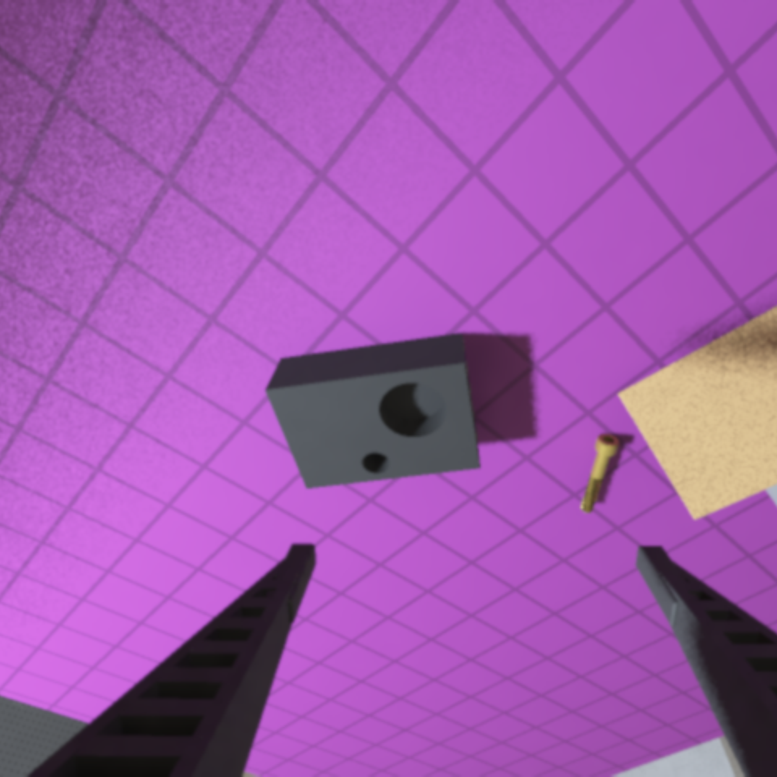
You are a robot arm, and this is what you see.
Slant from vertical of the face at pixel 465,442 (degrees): 90
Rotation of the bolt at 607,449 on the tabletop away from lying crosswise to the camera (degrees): 90
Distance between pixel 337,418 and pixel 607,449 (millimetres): 151
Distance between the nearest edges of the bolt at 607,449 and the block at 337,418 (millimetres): 68
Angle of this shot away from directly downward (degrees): 34
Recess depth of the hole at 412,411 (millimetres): 15
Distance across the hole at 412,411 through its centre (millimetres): 33
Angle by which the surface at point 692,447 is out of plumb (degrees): 43
